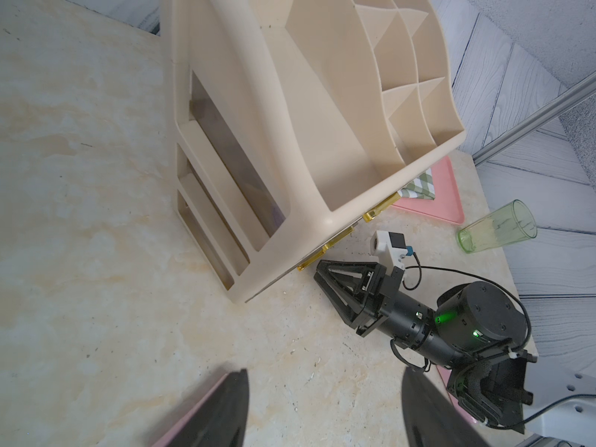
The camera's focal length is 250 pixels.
The range from the camera to point (361,129) is seven inches.
Comparing how far point (184,108) and point (87,44) are from the camera, the nearer is point (184,108).
From the lens, point (238,76) is about five inches away.
The nearer to the camera, of point (115,349) and point (405,226), is point (115,349).
